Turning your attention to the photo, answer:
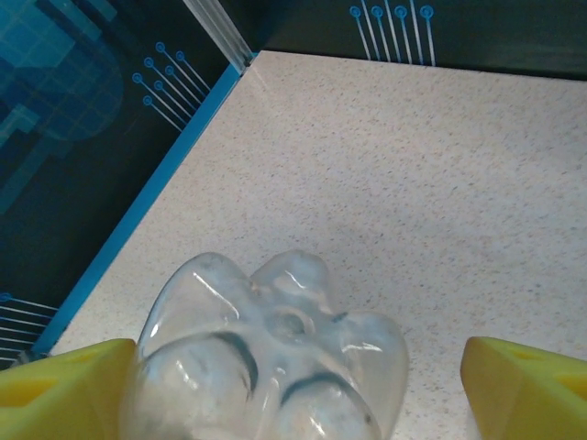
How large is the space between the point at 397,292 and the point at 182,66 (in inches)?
23.48

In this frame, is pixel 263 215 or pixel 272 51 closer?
pixel 263 215

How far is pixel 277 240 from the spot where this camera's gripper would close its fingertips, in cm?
42.3

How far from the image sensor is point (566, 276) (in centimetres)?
34.4

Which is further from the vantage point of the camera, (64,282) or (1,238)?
(64,282)

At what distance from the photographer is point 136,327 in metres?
0.564

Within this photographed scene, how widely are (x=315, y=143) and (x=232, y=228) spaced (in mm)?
186

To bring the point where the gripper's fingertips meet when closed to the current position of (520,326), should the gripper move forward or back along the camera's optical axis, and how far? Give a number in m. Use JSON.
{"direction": "forward", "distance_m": 0.250}

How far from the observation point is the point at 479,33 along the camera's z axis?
17.39 inches

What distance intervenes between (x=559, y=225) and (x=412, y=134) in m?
0.208

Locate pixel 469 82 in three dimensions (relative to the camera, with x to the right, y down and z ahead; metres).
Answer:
(0.237, -0.193, 0.484)

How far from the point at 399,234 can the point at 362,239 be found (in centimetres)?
4.6

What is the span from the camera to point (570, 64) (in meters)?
0.413

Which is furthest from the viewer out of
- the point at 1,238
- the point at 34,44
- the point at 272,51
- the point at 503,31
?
the point at 272,51

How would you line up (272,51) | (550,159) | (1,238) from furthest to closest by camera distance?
(272,51) → (1,238) → (550,159)

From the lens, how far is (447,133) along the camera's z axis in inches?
18.39

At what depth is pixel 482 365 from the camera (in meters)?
0.085

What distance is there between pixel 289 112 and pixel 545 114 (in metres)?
0.369

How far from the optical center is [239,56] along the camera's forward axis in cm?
76.6

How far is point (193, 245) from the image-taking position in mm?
584

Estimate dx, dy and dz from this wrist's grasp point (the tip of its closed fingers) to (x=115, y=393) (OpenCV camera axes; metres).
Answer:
(-0.043, 0.005, -0.010)

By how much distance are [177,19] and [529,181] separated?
0.647 meters

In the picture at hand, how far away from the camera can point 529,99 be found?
1.431ft

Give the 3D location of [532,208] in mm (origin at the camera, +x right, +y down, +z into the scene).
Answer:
(256, -16, 383)

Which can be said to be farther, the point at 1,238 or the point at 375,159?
the point at 1,238

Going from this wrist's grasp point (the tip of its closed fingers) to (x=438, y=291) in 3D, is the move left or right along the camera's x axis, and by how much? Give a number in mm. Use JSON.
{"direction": "right", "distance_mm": 155}

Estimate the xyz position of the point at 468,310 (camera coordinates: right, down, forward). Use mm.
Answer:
(179, 90, 369)
